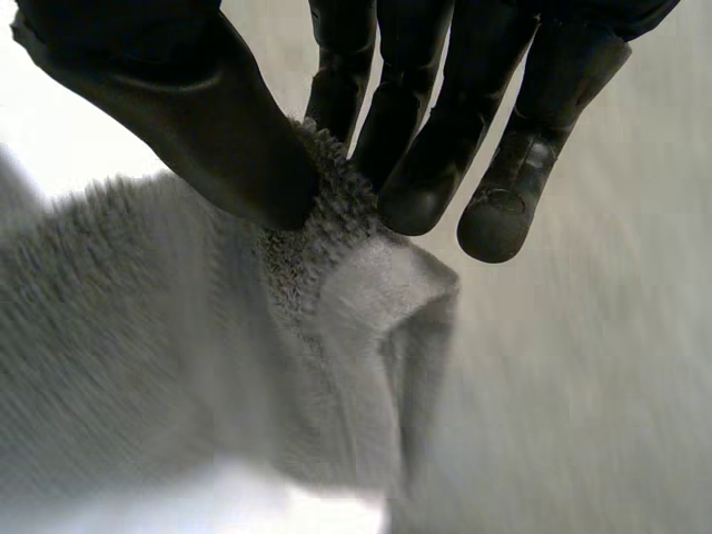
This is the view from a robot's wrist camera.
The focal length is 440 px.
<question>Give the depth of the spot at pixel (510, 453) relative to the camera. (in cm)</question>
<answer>66.6 centimeters</answer>
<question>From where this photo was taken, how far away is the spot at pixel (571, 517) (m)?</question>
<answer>0.670 meters</answer>
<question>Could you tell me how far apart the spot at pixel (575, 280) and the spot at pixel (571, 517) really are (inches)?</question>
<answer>15.3 inches</answer>
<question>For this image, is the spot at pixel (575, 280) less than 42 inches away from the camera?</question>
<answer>yes</answer>
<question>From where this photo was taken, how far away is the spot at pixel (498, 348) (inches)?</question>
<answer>24.5 inches</answer>
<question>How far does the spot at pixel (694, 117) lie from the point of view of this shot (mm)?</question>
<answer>482 millimeters</answer>
